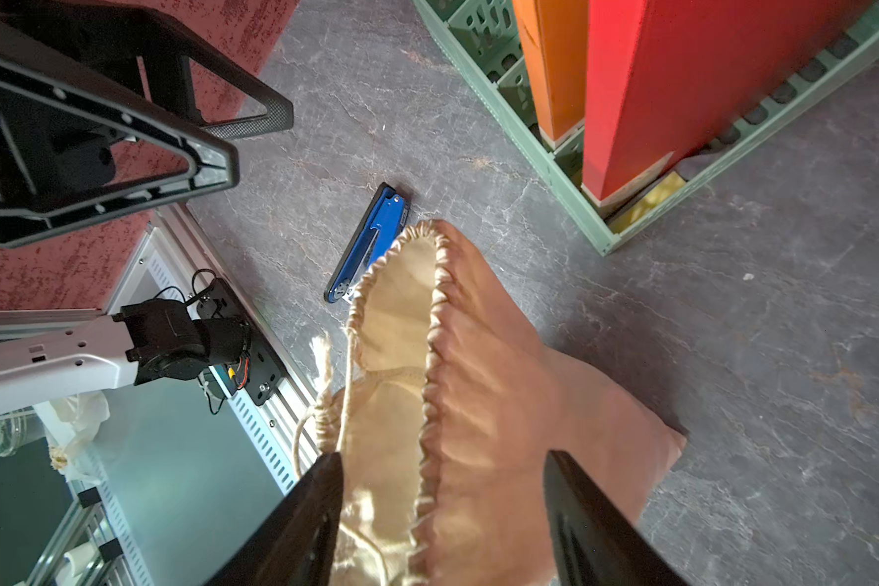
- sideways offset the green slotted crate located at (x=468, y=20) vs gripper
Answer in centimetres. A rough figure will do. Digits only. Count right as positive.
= 3
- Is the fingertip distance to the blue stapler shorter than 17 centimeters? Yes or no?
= No
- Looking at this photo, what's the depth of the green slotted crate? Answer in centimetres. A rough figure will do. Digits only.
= 32
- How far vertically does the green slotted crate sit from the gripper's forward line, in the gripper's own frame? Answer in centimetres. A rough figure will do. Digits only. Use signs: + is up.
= 16
